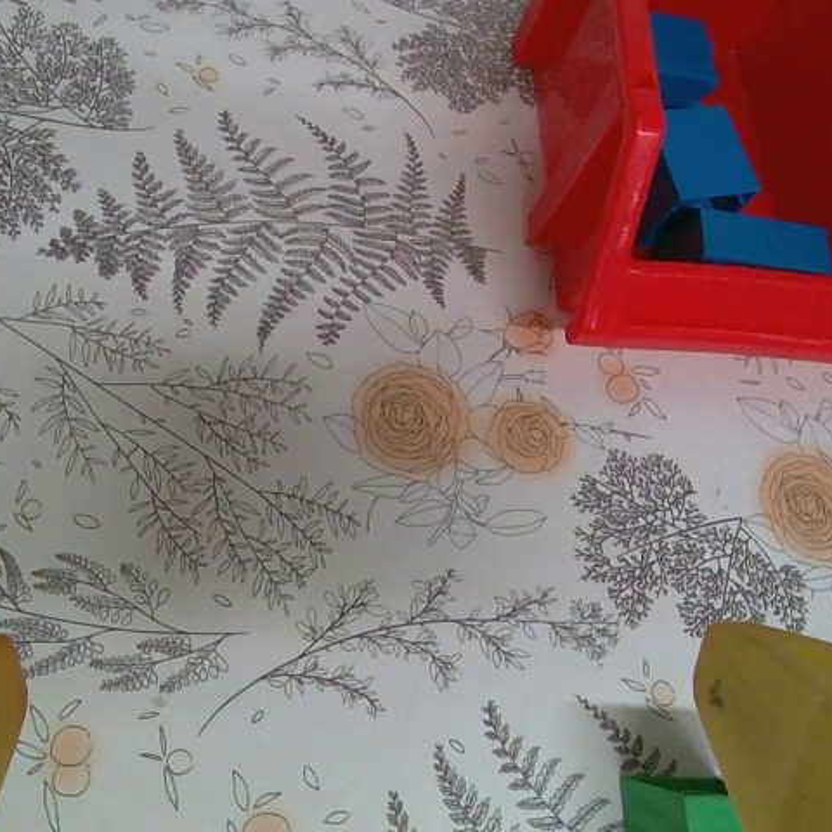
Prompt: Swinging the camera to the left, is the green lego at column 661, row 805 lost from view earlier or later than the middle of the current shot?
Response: earlier

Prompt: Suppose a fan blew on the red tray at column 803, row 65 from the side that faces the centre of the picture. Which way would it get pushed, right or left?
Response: right

